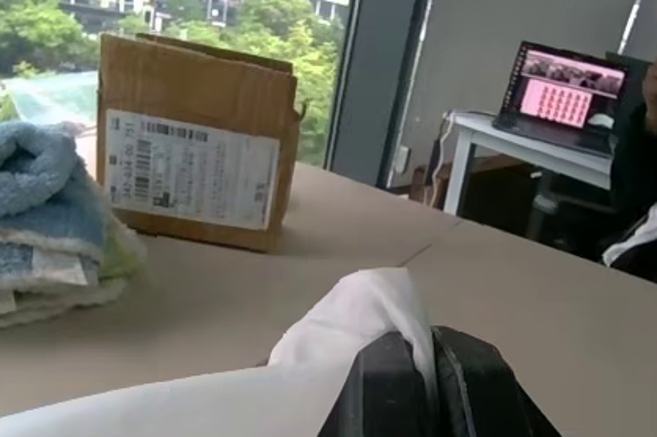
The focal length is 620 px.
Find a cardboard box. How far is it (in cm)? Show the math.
Pixel: (195, 118)
Opposite edges: (98, 125), (295, 157)
Apparent span = √((295 − 98)² + (157 − 125)²) = 200 px
True span ≈ 13.8 cm
Depth = focal length × true span ÷ apparent span = 620 × 13.8 ÷ 200 = 42.8 cm
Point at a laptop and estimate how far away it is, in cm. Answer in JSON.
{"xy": [563, 95], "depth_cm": 172.6}
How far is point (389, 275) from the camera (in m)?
0.11
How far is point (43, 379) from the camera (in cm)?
29.6
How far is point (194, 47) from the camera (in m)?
0.46
